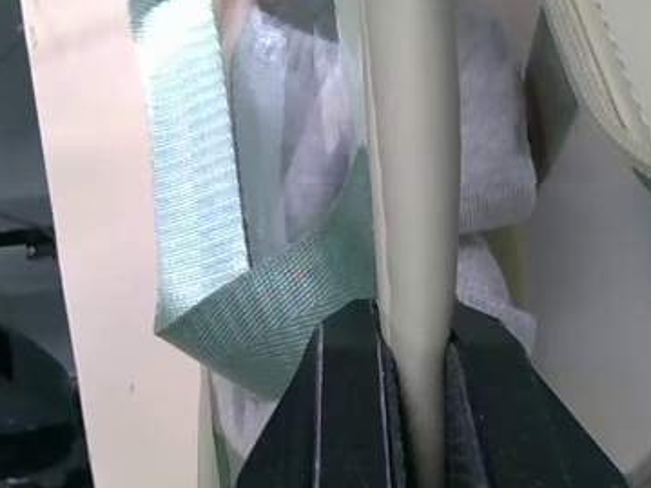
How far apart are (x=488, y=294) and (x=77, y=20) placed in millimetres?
211

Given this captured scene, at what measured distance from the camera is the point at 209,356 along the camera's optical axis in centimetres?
13.0

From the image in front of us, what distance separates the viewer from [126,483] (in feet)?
0.695

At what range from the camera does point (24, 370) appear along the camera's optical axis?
1.740 feet

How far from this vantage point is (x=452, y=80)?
8.1 cm

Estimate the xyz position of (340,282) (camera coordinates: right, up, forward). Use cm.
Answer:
(0.2, -0.6, 10.6)

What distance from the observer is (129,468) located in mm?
214

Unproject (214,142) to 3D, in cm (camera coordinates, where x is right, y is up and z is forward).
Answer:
(-2.4, 2.2, 15.8)

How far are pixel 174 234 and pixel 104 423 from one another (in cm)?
9.3

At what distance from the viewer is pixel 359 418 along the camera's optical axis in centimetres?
6.6

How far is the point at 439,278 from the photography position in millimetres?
77

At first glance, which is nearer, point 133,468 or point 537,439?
point 537,439

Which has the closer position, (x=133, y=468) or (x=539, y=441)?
(x=539, y=441)

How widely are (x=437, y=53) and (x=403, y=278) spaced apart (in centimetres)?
2.5

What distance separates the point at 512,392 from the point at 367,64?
0.040 meters

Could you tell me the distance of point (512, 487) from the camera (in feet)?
0.199

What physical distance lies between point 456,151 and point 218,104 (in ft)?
0.302

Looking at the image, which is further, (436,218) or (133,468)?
(133,468)

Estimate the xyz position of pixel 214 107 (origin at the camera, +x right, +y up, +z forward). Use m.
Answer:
(-0.025, 0.030, 0.161)

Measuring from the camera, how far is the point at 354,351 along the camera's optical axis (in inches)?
2.86
